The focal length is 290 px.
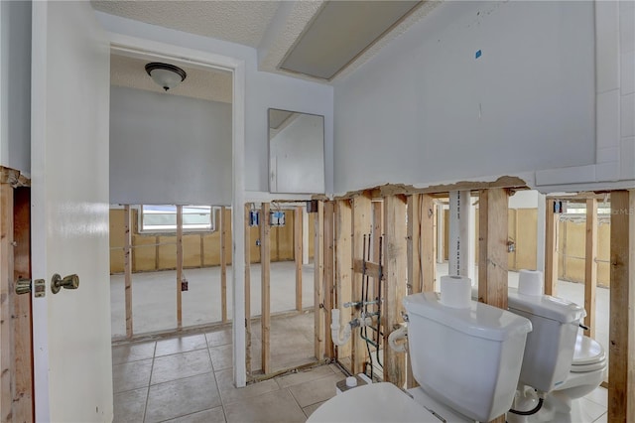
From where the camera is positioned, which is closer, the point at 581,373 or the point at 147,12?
the point at 581,373

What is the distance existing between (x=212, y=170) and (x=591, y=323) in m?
3.33

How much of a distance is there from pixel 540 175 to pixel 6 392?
2.03 meters

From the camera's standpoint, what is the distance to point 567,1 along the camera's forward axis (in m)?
1.00

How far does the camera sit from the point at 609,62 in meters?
0.90

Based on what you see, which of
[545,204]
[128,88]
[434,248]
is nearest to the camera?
[545,204]

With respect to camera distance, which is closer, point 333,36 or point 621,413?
point 621,413

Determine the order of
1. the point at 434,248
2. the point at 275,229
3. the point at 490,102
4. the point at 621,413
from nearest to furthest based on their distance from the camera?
1. the point at 621,413
2. the point at 490,102
3. the point at 434,248
4. the point at 275,229

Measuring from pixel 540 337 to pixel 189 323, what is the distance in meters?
3.30

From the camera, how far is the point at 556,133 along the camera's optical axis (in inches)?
41.2

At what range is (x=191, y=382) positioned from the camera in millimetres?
2172

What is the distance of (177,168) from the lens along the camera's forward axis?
3088mm

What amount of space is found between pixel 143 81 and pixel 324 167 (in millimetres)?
1882

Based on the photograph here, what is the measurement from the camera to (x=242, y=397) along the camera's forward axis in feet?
6.52

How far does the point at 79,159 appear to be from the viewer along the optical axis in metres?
1.29

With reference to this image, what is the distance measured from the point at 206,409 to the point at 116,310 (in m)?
2.77

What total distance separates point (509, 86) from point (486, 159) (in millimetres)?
295

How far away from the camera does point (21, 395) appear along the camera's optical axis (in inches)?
42.3

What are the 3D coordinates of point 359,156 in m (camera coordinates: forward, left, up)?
(2.12, -0.31, 0.40)

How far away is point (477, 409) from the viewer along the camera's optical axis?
106 centimetres

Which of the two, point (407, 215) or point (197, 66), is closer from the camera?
point (407, 215)

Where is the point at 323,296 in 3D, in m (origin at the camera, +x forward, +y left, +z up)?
(2.47, -0.05, -0.72)

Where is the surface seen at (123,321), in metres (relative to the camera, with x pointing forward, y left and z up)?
(3.44, 2.29, -1.30)
